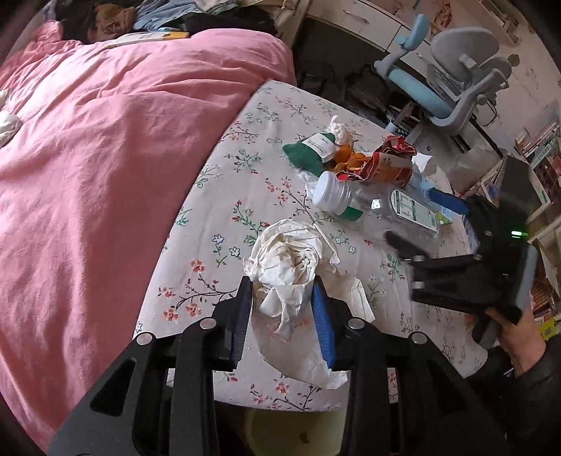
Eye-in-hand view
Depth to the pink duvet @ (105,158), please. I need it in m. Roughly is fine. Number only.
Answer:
0.13
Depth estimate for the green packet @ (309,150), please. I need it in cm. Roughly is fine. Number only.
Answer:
23
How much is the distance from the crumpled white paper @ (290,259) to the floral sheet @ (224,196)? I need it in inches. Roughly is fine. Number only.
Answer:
4
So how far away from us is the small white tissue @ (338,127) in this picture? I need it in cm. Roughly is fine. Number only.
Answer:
30
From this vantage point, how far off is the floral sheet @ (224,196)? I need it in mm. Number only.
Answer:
196
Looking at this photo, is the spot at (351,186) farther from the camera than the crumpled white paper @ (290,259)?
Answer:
Yes.
